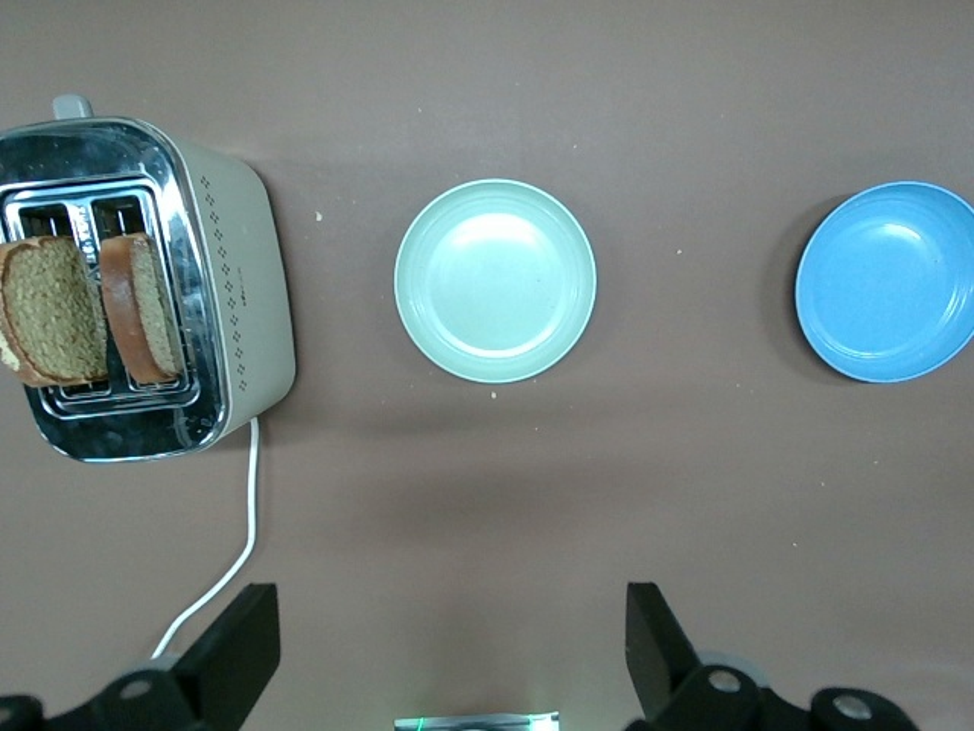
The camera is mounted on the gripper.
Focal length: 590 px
To line the gripper up with the bread slice located at column 52, row 320, it should move 30.1 cm to the left and 7.6 cm up.
The remaining forward travel before the fingers are even with the bread slice located at column 52, row 320 is 25.6 cm.
The separation between the fingertips and the toaster measures 41.5 cm.
